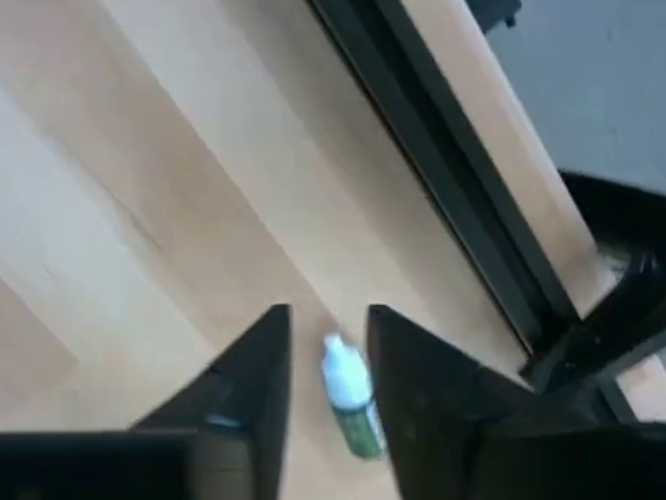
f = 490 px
Q: I'd like the distance from the camera to the black frame rail located at (459, 177). Use inches. No need to be exact. Answer in a sentence.
A: The black frame rail located at (459, 177) sits about 6in away.
Q: Say the depth of the clamp located at (647, 283). Use inches. No need to be exact. Tell me briefly.
A: 7in from the camera.
Q: Check which of the surface at (653, 164) and the small green food coloring bottle located at (353, 401) is farther from the camera. Answer in a sentence.
A: The surface at (653, 164) is further.
Q: Range to the surface at (512, 278) (inches)? No need to be exact. Tell me briefly.
A: Approximately 7in.
Q: Where along the depth axis is the surface at (113, 105), counting from the camera (inches)? No need to be exact. Answer in a sentence.
A: It's roughly 6in from the lens.
Q: How far into the scene is the surface at (90, 120), counting from the camera (inches)? No need to be exact. Answer in a sentence.
A: It's roughly 6in from the lens.
Q: Which sits further from the lens, the surface at (308, 494) or the surface at (317, 95)? Tell me briefly.
A: Probably the surface at (308, 494).
